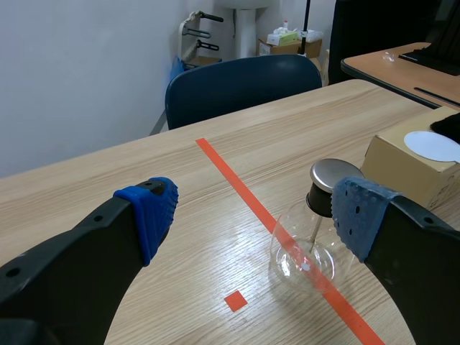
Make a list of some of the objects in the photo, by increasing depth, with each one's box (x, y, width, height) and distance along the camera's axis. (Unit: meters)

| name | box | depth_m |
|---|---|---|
| red tape strip | [196, 138, 189, 207] | 0.302 |
| red tape square | [224, 290, 23, 22] | 0.325 |
| brown desk | [0, 80, 430, 265] | 0.343 |
| white round disc | [405, 132, 55, 30] | 0.372 |
| cardboard box | [362, 107, 98, 103] | 0.392 |
| dark blue chair | [165, 55, 157, 74] | 0.645 |
| brown desk | [341, 43, 119, 67] | 0.790 |
| tissue box | [267, 32, 31, 14] | 2.046 |
| cardboard box | [257, 40, 65, 18] | 2.128 |
| cardboard box | [188, 55, 34, 12] | 2.422 |

